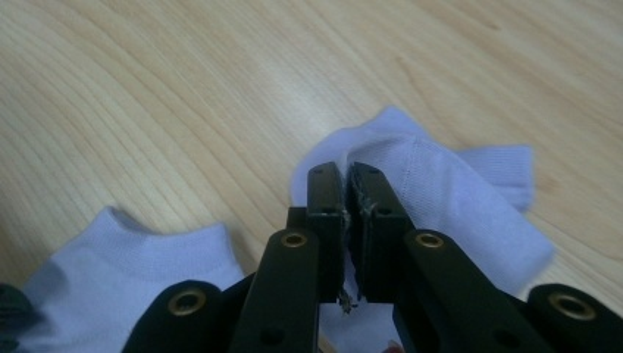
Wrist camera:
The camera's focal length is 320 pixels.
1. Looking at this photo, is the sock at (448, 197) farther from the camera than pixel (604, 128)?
no
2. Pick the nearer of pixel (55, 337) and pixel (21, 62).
pixel (55, 337)
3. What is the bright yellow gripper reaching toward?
The gripper is black, not yellow.
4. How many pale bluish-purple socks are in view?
There are two socks in view.
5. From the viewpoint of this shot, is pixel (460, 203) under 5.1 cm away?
no
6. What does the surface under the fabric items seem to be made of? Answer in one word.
Wood
